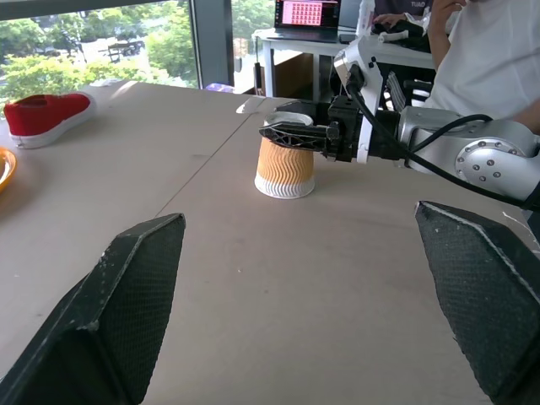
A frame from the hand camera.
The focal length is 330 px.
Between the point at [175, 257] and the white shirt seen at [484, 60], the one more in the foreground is the point at [175, 257].
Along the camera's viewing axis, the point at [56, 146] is 19.9 in out.
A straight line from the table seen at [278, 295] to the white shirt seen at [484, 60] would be 35.7 in long.
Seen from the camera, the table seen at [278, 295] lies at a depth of 11.4 in.
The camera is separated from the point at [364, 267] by 12.5 in.
